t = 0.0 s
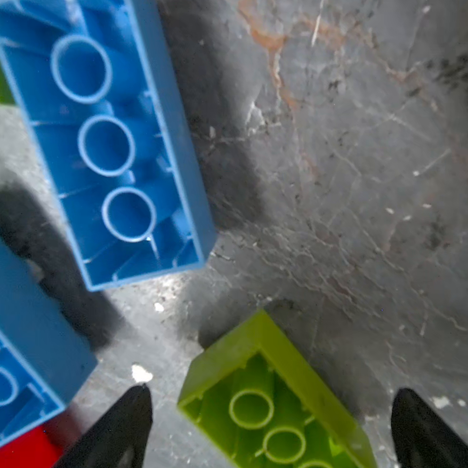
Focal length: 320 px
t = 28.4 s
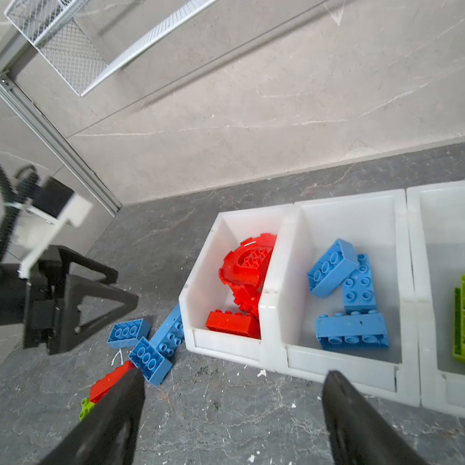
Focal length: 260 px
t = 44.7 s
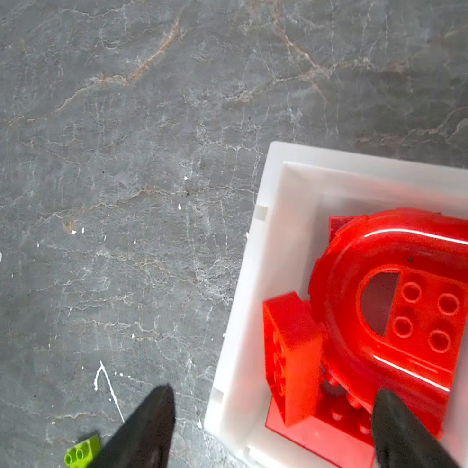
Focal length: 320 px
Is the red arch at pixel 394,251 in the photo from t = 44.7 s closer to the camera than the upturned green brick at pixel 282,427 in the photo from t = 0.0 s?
No.
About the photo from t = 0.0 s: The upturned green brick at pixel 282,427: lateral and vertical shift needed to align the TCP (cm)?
Right by 0.3 centimeters, down by 0.9 centimeters.
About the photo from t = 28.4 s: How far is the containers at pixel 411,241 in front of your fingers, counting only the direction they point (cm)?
13.7 centimeters.
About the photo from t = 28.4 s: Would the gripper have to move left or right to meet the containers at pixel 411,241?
Right.
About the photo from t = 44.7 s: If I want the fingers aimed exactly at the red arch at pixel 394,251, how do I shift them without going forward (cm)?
Right by 6.3 centimeters, up by 0.0 centimeters.
